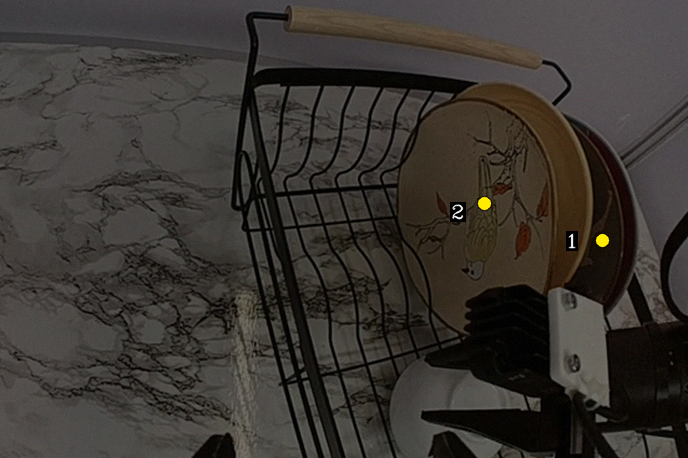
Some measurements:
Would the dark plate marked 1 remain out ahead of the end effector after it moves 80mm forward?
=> yes
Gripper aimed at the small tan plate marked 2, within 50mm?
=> no
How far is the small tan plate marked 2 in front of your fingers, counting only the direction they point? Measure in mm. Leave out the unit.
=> 246
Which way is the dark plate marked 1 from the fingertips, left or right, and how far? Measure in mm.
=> 204 right
